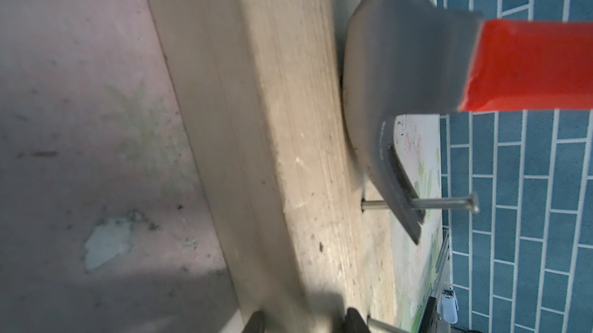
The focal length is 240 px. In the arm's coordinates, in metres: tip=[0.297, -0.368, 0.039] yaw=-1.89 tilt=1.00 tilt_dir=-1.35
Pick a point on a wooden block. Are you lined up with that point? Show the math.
Wooden block: pixel (252, 7)
Going straight down, the gripper lands at: (303, 313)
Gap right in the picture ≈ -0.037 m
Gap up in the picture ≈ 0.087 m
Picture right, in the arm's axes = (cos(yaw), sin(yaw)) = (cos(-1.89), sin(-1.89)) = (-0.314, -0.949)
Picture up, in the arm's axes = (-sin(yaw), cos(yaw)) = (0.949, -0.314)
Move = gap right * picture right + gap up * picture up = -0.037 * (-0.314, -0.949) + 0.087 * (0.949, -0.314) = (0.094, 0.008) m
Goal = tip + move = (0.297, -0.368) + (0.094, 0.008) = (0.391, -0.360) m
Distance to move = sqrt(0.094^2 + 0.008^2) = 0.094 m
Lined up (within 0.02 m)? 0.094 >= 0.02, so no
